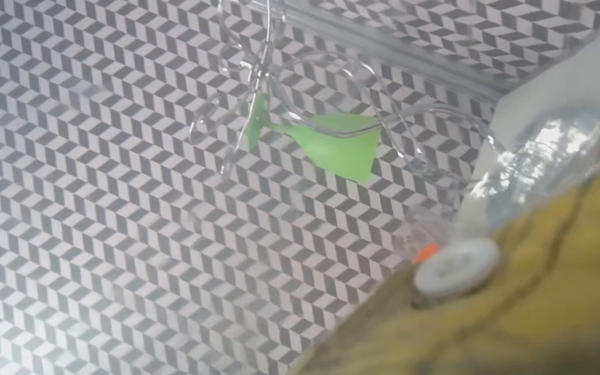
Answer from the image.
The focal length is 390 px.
What's the z-distance of the spot at pixel (295, 32) from the camera in metres?
0.652 m
what depth is the spot at pixel (61, 59) at
Measure in metres.
0.594 m
What's the camera's distance to the spot at pixel (442, 67) in metres?
0.687 m
Guess how far the spot at pixel (411, 119) is from the lens. Measure in metres.
0.673 m
Distance of the spot at pixel (138, 201) from camera < 0.99 m? (yes/no)
Yes
Estimate, in the real 3D scene, the distance from the spot at pixel (411, 119) to the spot at pixel (138, 201). Measure in metres.
0.464 m
What is the distance between the camera and the spot at pixel (205, 153) in metres?
0.619 m
Would the spot at pixel (109, 69) be more than 1.1 m from the camera in this shot? (yes/no)
No
